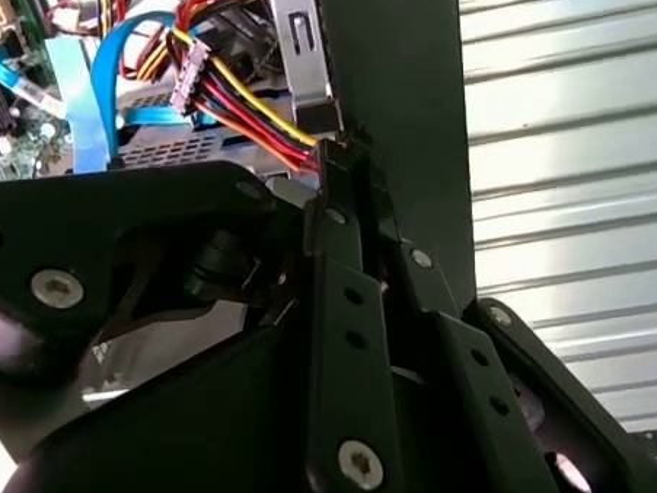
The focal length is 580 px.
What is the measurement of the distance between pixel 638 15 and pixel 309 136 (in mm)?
248

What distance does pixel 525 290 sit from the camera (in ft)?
1.392

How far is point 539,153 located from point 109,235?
1.084ft

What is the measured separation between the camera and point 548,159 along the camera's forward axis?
1.206ft

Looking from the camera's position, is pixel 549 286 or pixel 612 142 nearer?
pixel 612 142

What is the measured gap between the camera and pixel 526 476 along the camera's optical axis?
76mm

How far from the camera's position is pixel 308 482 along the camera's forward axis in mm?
62

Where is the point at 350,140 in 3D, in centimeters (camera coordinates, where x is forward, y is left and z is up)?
(16.5, -0.6, 3.0)

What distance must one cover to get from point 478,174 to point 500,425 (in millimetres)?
306

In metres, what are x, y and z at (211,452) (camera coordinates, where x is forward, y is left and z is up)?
(0.067, 0.014, -0.024)

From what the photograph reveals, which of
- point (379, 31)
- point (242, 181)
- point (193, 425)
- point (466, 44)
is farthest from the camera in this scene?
point (466, 44)

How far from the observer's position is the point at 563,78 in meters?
0.338

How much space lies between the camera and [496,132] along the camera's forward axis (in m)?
0.356

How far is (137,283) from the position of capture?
0.098 m

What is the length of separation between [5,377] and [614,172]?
1.252 feet

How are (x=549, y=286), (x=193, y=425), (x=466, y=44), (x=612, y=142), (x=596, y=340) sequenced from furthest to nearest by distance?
(x=596, y=340) → (x=549, y=286) → (x=612, y=142) → (x=466, y=44) → (x=193, y=425)

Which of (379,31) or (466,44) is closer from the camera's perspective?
(379,31)

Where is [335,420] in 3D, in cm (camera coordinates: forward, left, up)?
(6.9, -0.1, -2.0)

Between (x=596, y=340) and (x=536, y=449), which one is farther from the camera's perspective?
(x=596, y=340)

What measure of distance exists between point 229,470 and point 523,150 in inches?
13.26

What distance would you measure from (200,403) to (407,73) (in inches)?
4.58

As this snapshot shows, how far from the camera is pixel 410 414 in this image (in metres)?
0.087

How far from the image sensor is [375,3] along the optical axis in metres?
0.149
